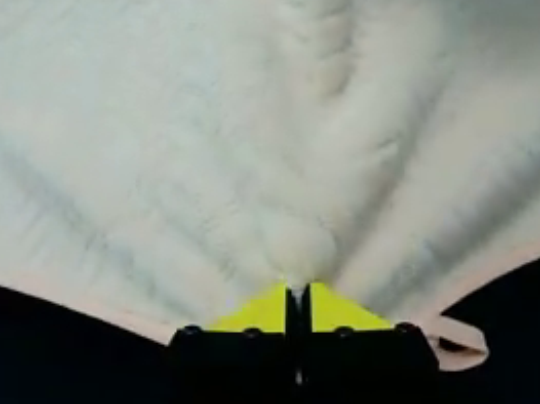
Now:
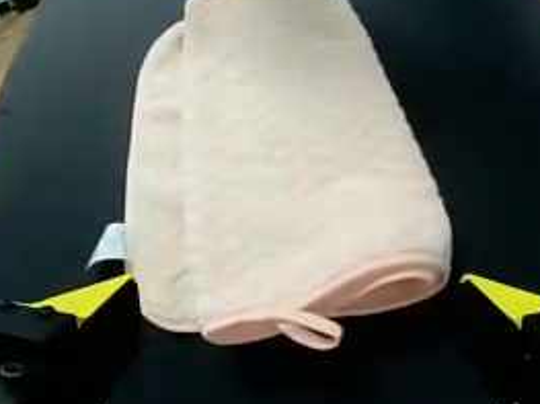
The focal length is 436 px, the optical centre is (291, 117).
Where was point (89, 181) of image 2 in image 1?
hidden
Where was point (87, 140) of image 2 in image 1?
hidden
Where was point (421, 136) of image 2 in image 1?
out of view
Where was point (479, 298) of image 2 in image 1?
on the gripper
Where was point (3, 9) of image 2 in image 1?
out of view
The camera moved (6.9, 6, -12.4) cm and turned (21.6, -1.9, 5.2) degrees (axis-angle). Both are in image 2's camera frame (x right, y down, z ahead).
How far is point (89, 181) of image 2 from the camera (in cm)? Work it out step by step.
Match in image 1: hidden, so can't triangulate
Depth by eye ≈ 34.4 cm
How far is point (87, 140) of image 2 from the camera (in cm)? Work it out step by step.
Match in image 1: hidden, so can't triangulate
Depth by eye ≈ 37.5 cm
